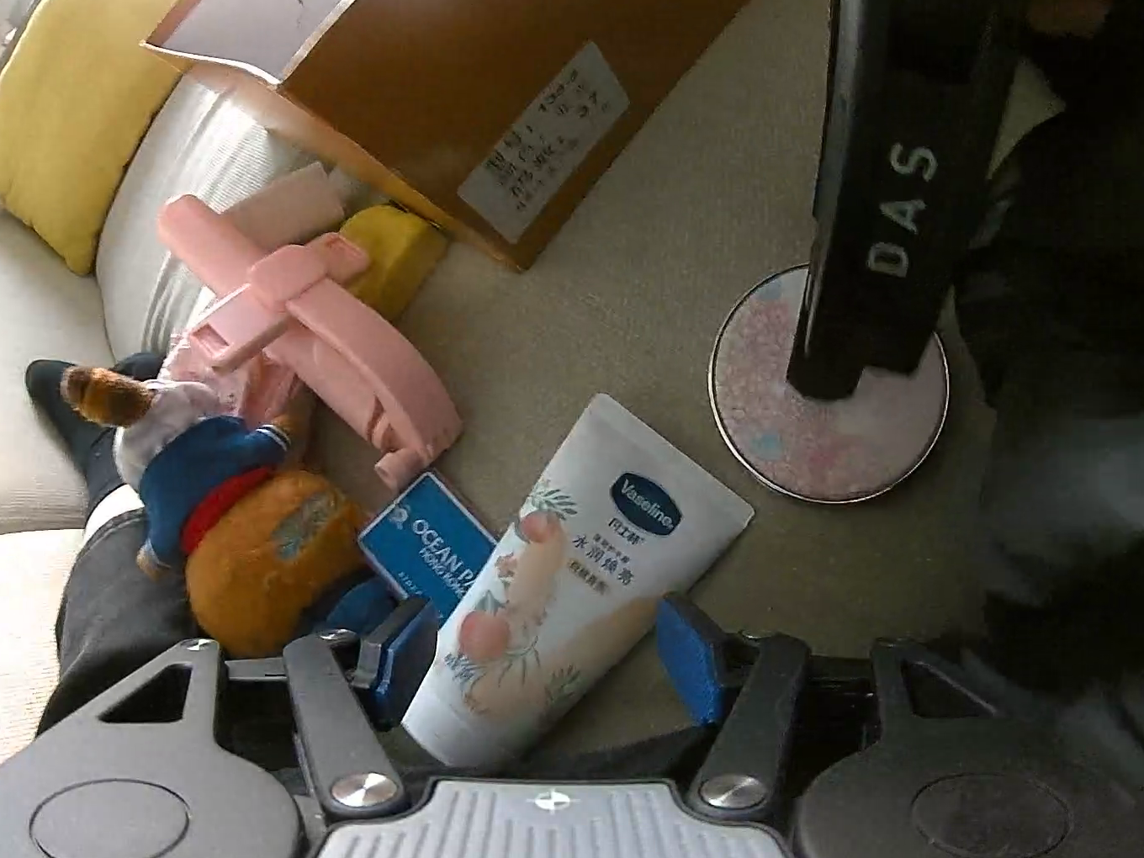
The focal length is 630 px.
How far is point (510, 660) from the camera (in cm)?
16.5
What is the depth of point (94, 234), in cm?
59.4
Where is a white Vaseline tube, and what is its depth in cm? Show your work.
Pixel: (574, 579)
Endpoints: (491, 553), (624, 657)
Span in the image = sqrt((624 - 491)**2 + (657 - 553)**2) = 169 px
Real span ~ 4.8 cm
Distance from the camera = focal length * real span / span in the image = 630 * 4.8 / 169 = 17.9 cm
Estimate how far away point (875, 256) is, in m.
0.073
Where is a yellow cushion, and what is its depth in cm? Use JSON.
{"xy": [77, 99], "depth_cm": 52.5}
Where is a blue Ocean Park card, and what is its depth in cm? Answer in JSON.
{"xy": [431, 545], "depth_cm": 19.7}
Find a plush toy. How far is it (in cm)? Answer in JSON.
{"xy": [229, 511], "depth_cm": 18.8}
